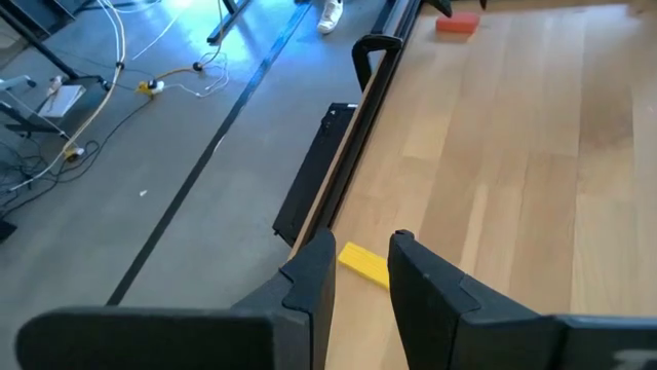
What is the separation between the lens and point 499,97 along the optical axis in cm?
43.7

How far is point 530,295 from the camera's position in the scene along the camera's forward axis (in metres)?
0.299

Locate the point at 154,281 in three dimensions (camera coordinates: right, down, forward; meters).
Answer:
(-0.776, 0.404, 1.447)

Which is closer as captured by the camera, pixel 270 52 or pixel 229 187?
pixel 229 187

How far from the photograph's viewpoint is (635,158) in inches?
13.39

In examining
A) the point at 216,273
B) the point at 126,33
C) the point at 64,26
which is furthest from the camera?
the point at 64,26

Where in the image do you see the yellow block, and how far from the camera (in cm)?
(361,263), 35.1 cm

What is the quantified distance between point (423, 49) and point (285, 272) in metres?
0.540

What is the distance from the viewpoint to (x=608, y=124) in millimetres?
370

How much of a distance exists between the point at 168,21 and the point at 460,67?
10.963 ft

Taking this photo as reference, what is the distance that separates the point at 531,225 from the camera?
333mm

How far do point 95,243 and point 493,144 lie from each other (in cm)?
193.2

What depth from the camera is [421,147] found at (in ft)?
1.401

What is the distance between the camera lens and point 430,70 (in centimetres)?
50.1

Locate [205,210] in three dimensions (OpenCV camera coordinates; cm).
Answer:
(-60.7, 10.4, 160.4)

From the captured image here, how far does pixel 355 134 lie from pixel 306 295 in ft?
1.321

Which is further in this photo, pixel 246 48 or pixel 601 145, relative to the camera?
pixel 246 48

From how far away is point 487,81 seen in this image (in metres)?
0.457
